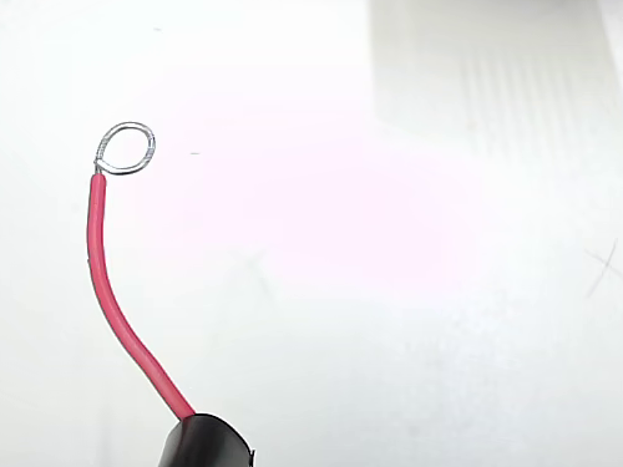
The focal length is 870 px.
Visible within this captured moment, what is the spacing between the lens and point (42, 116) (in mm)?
426

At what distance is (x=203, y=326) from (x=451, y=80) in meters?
0.190

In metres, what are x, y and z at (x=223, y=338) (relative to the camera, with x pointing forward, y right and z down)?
(0.361, -0.037, 0.044)

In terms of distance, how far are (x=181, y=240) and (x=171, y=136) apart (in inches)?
2.43

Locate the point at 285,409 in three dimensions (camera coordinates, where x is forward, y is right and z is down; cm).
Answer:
(34.5, -1.0, 7.1)

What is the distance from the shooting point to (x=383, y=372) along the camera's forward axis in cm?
35.5

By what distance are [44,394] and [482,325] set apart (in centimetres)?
19.1

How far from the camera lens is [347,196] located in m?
0.403

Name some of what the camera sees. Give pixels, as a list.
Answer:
- silver ring terminal (127, 148)
- red wire (105, 292)

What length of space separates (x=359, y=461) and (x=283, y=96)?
0.635ft

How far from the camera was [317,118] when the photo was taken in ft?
1.404

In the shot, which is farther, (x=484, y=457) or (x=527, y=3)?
(x=527, y=3)

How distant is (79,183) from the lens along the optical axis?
40.2 centimetres

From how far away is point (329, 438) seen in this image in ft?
1.109

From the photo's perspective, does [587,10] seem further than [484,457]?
Yes

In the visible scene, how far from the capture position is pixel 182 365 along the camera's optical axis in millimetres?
354

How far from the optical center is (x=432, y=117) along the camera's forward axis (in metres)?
0.432
